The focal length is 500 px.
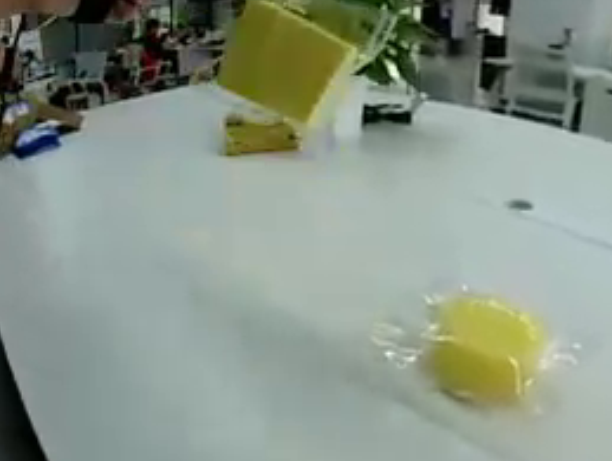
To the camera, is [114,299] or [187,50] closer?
[114,299]

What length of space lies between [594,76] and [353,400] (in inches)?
125.96

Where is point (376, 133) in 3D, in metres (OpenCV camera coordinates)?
(0.139, -0.200, 1.004)

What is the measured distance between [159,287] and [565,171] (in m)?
0.666

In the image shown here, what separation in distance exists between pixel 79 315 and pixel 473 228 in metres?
0.438

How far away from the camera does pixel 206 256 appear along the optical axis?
1.731ft

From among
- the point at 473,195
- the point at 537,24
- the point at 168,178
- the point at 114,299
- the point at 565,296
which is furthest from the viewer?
the point at 537,24

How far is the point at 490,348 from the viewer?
0.293 metres

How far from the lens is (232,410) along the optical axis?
0.315m

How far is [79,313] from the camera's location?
443 mm

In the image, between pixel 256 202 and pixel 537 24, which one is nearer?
pixel 256 202

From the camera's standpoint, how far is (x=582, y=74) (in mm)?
2827

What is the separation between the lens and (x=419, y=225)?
57.1 cm

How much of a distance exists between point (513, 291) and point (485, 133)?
2.188 feet

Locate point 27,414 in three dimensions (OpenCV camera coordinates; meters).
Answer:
(-0.224, 0.128, 0.326)

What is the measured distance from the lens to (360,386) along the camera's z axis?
0.327 meters

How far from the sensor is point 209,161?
0.874 m

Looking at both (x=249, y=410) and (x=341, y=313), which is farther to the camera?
(x=341, y=313)

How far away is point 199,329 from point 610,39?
5938mm

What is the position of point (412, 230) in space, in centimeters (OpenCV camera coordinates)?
(11.9, -0.1, 55.6)

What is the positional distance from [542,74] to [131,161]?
10.444 feet

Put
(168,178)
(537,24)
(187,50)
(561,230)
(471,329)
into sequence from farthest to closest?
(187,50), (537,24), (168,178), (561,230), (471,329)

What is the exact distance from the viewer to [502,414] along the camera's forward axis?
0.286 m
